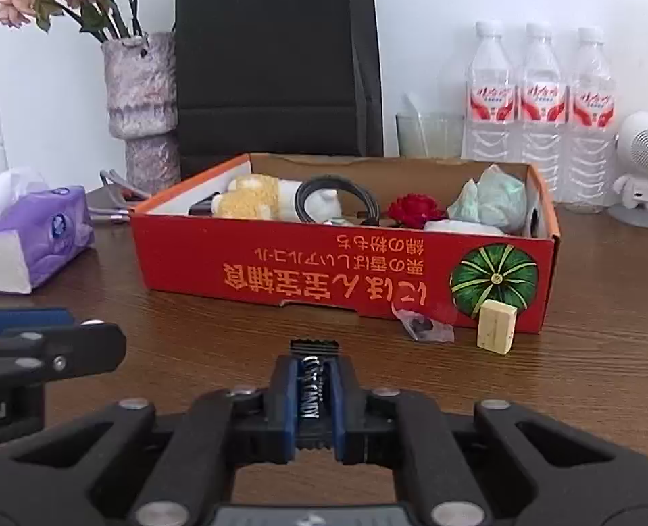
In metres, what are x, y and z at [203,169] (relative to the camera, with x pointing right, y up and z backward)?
(-0.160, 0.124, -0.648)

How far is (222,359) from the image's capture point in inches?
12.62

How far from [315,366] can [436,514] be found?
0.07 meters

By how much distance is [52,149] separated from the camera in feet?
2.93

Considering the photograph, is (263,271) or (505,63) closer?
(263,271)

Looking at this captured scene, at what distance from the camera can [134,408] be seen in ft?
0.28

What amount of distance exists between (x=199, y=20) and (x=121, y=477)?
2.057 feet

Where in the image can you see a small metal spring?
[311, 386]

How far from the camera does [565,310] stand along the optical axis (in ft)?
1.15

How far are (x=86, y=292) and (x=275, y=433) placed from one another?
0.39 meters

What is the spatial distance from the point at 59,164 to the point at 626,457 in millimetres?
1040

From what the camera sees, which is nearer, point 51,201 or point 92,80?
point 51,201

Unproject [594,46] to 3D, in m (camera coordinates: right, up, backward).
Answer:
(0.321, 0.252, -0.492)

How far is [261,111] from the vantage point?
59.1cm

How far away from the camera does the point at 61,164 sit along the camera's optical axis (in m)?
0.90

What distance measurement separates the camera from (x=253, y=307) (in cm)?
38.3

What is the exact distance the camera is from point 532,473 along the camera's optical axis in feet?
0.21

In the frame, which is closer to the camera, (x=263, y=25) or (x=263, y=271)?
(x=263, y=271)
